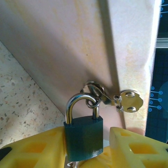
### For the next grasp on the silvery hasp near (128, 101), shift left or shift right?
right

